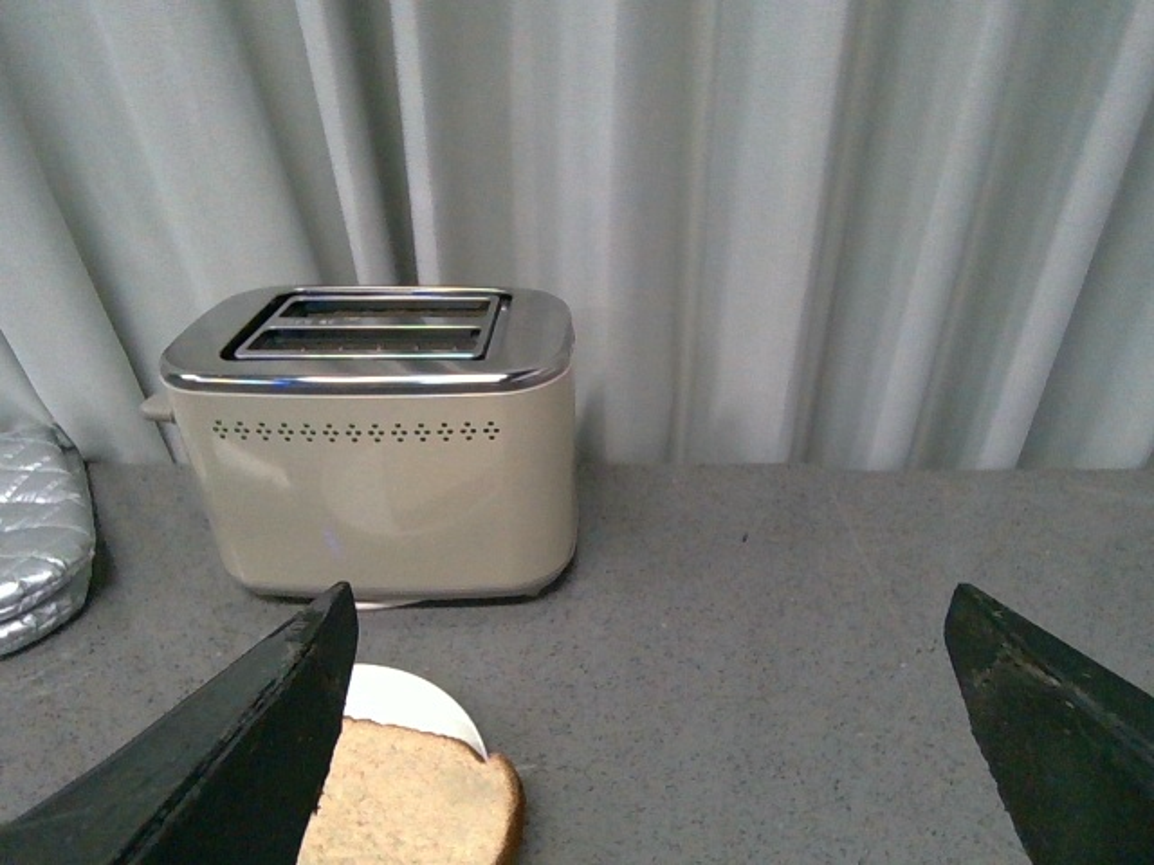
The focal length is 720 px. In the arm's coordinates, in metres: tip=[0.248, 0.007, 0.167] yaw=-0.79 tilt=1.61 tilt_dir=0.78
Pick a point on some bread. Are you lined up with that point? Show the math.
Bread: at (412, 817)
Where the gripper would land if lowered vertically: below the picture
Gap right in the picture ≈ -0.096 m
Gap up in the picture ≈ 0.142 m
Picture right, in the arm's axes = (cos(yaw), sin(yaw)) = (cos(-0.79), sin(-0.79)) = (0.704, -0.710)
Picture up, in the arm's axes = (-sin(yaw), cos(yaw)) = (0.710, 0.704)
Move = gap right × picture right + gap up × picture up = -0.096 × (0.704, -0.710) + 0.142 × (0.710, 0.704) = (0.033, 0.168) m
New position = tip + move = (0.248, 0.007) + (0.033, 0.168) = (0.281, 0.175) m
Length of the move = √(0.033² + 0.168²) = 0.171 m
Lined up (within 0.02 m)? 0.171 ≥ 0.02, so no
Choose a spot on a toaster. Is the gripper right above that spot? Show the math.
Toaster: at (388, 469)
Where the gripper would land if lowered vertically: below the picture
Gap right in the picture ≈ -0.126 m
Gap up in the picture ≈ 0.292 m
Picture right, in the arm's axes = (cos(yaw), sin(yaw)) = (cos(-0.79), sin(-0.79)) = (0.704, -0.710)
Picture up, in the arm's axes = (-sin(yaw), cos(yaw)) = (0.710, 0.704)
Move = gap right × picture right + gap up × picture up = -0.126 × (0.704, -0.710) + 0.292 × (0.710, 0.704) = (0.119, 0.295) m
New position = tip + move = (0.248, 0.007) + (0.119, 0.295) = (0.367, 0.302) m
Length of the move = √(0.119² + 0.295²) = 0.318 m
Lined up (within 0.02 m)? 0.318 ≥ 0.02, so no
